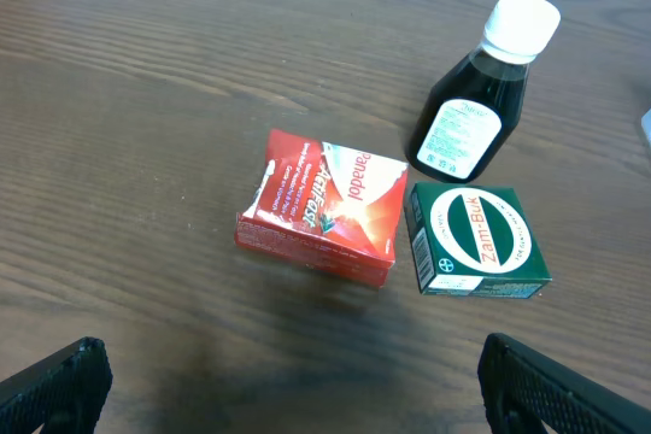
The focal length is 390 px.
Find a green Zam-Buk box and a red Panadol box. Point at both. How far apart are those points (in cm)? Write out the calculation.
Green Zam-Buk box: pixel (476, 247), depth ≈ 21.1 cm
Red Panadol box: pixel (321, 217), depth ≈ 20.7 cm
Offset across the image ≈ 8.6 cm
Depth offset = 21.1 − 20.7 = 0.4 cm
Straight-line distance = √(offset across the image² + depth offset²) = √(8.6² + 0.4²) = 8.6 cm
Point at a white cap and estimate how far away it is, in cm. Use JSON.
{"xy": [525, 19], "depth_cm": 18.6}
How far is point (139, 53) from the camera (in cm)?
32.4
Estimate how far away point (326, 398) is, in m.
0.19
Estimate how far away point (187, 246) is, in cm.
22.5
